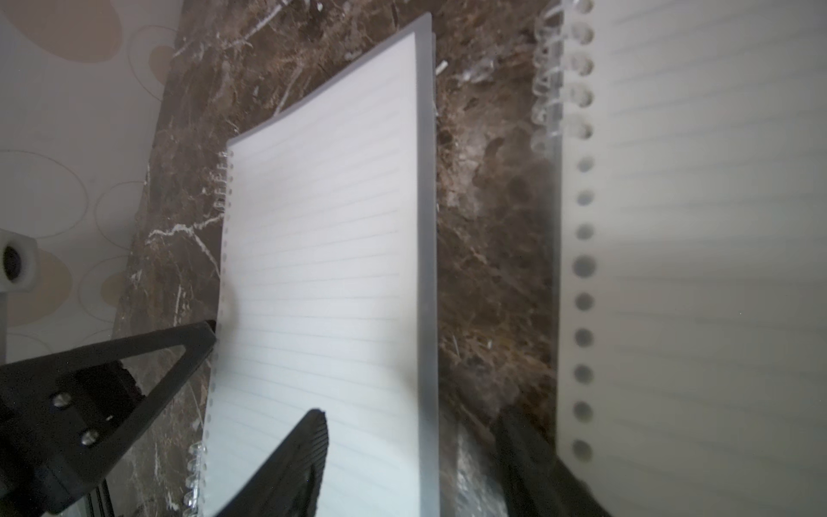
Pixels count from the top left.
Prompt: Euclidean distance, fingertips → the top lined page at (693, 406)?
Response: Distance is 7.4 cm.

